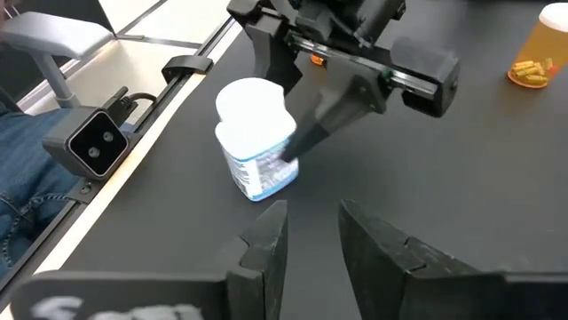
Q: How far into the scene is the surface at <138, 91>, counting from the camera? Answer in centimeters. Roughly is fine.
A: 166
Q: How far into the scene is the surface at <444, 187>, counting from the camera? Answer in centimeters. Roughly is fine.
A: 23
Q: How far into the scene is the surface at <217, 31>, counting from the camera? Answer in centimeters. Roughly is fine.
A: 40
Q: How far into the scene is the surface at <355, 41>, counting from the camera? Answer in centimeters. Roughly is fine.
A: 17
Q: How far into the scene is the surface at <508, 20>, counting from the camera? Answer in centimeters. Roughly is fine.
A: 38
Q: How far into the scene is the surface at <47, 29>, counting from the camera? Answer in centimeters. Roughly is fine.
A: 56
